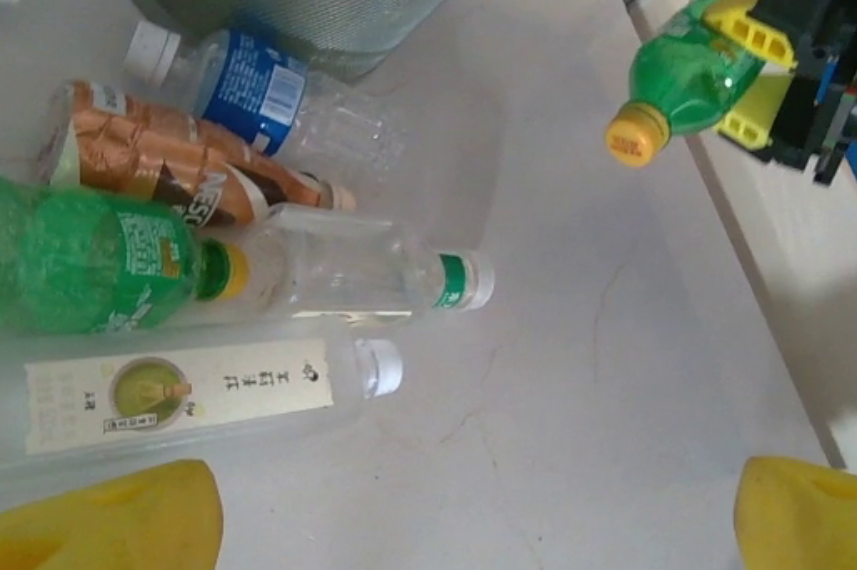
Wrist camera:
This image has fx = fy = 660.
In image terms, the vertical direction the white cap at pixel (152, 50) must move to reach the orange-brown labelled bottle at pixel (119, 142) is down.
If the robot picked up the white cap at pixel (152, 50), it would carry it to the yellow cap at pixel (637, 132) by moving it to the right in the frame.
Centring the orange-brown labelled bottle at pixel (119, 142) horizontally in the photo means moving it to the right.
